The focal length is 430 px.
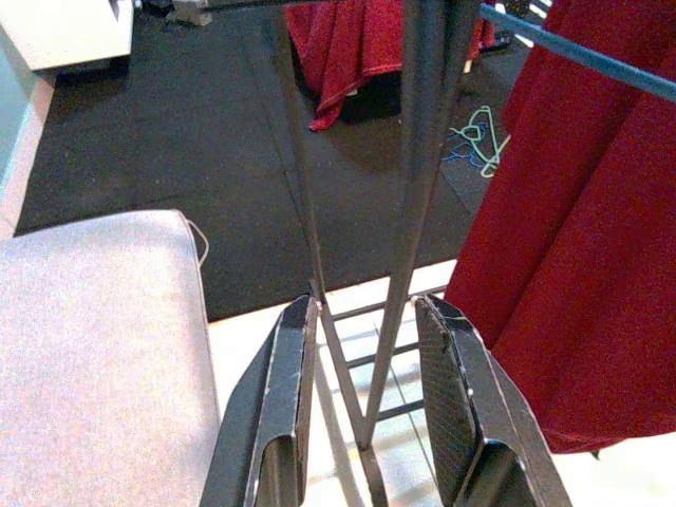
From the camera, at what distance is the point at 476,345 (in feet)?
0.277

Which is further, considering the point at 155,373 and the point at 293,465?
the point at 155,373

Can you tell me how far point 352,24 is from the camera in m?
1.371

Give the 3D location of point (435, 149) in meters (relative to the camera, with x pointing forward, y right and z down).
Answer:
(0.232, 0.051, -0.055)

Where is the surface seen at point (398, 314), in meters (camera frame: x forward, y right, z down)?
(0.379, 0.051, 0.056)

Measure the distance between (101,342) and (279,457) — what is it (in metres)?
0.659

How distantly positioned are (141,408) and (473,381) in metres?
0.594

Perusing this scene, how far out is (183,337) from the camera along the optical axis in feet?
2.149

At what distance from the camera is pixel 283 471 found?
0.228 feet

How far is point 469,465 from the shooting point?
0.234 ft

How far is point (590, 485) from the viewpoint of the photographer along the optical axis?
84.1 centimetres

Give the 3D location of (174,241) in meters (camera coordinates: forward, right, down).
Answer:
(0.781, -0.302, -0.018)

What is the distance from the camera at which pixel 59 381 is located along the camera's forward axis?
584mm

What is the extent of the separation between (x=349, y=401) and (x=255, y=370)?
71.7 centimetres

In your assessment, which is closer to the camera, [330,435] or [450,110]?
[450,110]

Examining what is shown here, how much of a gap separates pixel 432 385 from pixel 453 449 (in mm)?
17

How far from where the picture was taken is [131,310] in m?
0.662

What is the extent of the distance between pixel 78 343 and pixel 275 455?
675 millimetres

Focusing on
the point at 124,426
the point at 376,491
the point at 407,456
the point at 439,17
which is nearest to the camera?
the point at 439,17

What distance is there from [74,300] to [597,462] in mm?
1028

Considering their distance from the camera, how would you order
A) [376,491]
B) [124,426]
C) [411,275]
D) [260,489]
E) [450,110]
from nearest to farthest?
1. [260,489]
2. [450,110]
3. [411,275]
4. [124,426]
5. [376,491]

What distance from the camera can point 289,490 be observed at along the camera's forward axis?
0.071 meters
